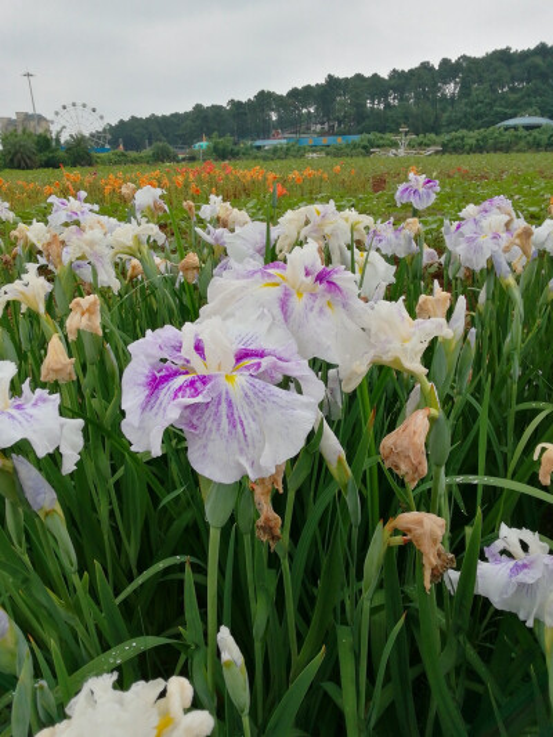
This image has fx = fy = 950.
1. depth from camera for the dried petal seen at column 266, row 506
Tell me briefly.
Somewhere near 0.757 m.
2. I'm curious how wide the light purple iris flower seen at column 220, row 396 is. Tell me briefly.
Looks like 0.142 m.
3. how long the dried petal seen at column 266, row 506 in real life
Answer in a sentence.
It's 0.068 m long.
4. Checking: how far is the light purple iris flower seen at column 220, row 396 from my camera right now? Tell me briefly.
Close to 0.681 m.
